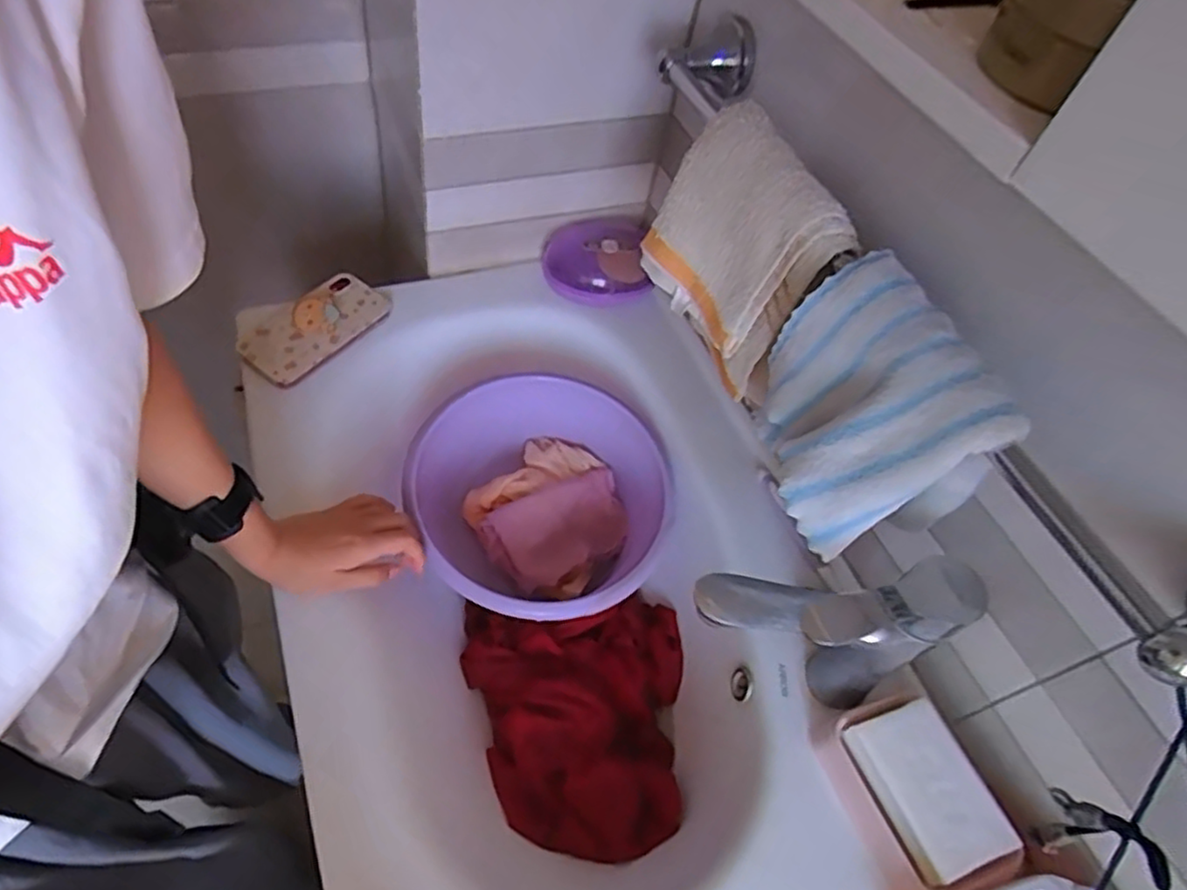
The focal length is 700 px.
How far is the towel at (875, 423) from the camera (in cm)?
42.9
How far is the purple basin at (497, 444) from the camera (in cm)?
69.6
